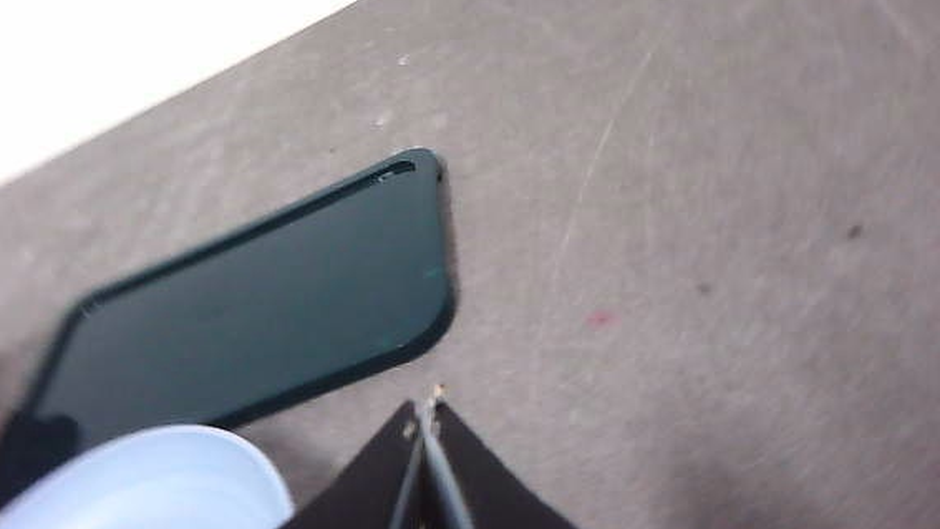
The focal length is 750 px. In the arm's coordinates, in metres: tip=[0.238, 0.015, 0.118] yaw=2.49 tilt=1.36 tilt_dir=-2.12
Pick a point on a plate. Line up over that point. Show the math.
Plate: pixel (128, 519)
Where the gripper would land: below the image
Offset right in the image ~ -0.178 m
Offset up in the image ~ 0.110 m
Image right, in the arm's axes = (cos(yaw), sin(yaw)) = (cos(2.49), sin(2.49)) = (-0.795, 0.606)
Image up, in the arm's axes = (-sin(yaw), cos(yaw)) = (-0.606, -0.795)
Move = offset right * image right + offset up * image up = -0.178 * (-0.795, 0.606) + 0.110 * (-0.606, -0.795) = (0.075, -0.195) m
Goal = tip + move = (0.238, 0.015) + (0.075, -0.195) = (0.313, -0.180) m
Distance to move = sqrt(0.075**2 + (-0.195)**2) = 0.209 m
Already lined up (within 0.02 m)? 0.209 >= 0.02, so no
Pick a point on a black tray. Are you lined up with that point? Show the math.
Black tray: pixel (251, 304)
Where the gripper would land: below the image
Offset right in the image ~ -0.140 m
Offset up in the image ~ 0.225 m
Image right, in the arm's axes = (cos(yaw), sin(yaw)) = (cos(2.49), sin(2.49)) = (-0.795, 0.606)
Image up, in the arm's axes = (-sin(yaw), cos(yaw)) = (-0.606, -0.795)
Move = offset right * image right + offset up * image up = -0.140 * (-0.795, 0.606) + 0.225 * (-0.606, -0.795) = (-0.025, -0.264) m
Goal = tip + move = (0.238, 0.015) + (-0.025, -0.264) = (0.213, -0.249) m
Distance to move = sqrt((-0.025)**2 + (-0.264)**2) = 0.265 m
Lined up (within 0.02 m)? 0.265 >= 0.02, so no
